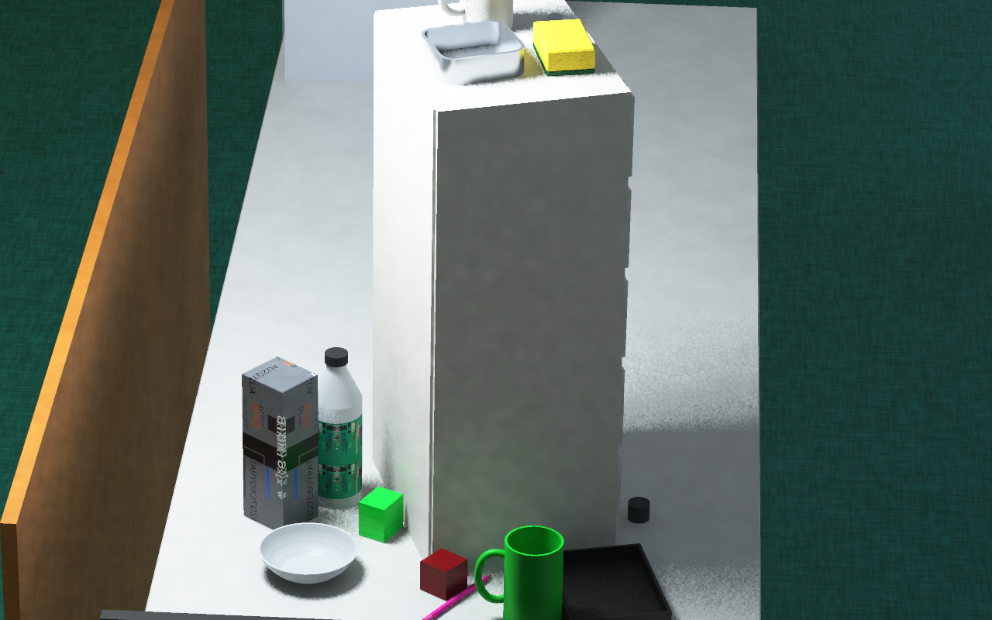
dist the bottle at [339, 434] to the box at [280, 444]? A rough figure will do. roughly 10 centimetres
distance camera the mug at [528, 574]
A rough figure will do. roughly 511 centimetres
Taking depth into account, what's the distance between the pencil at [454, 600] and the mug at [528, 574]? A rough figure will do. roughly 14 centimetres
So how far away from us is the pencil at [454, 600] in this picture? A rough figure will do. roughly 520 centimetres
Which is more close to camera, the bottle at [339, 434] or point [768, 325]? the bottle at [339, 434]
